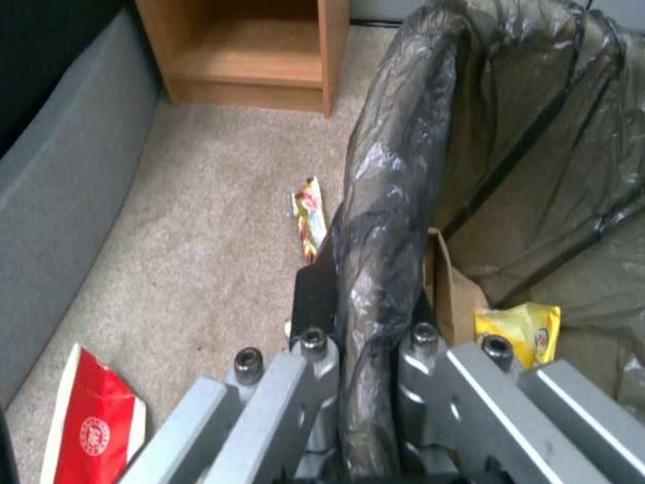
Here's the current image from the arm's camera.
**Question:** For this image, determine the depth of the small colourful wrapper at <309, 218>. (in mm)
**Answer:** Maybe 601 millimeters.

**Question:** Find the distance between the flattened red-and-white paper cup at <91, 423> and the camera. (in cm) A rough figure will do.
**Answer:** I'd say 49 centimeters.

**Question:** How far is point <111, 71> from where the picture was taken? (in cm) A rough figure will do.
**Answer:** Depth: 65 centimeters.

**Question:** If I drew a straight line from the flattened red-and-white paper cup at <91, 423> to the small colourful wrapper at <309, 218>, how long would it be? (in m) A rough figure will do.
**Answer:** About 0.41 meters, straight-line.

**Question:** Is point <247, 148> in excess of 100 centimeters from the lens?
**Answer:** No.

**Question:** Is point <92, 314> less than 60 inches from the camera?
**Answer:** Yes.

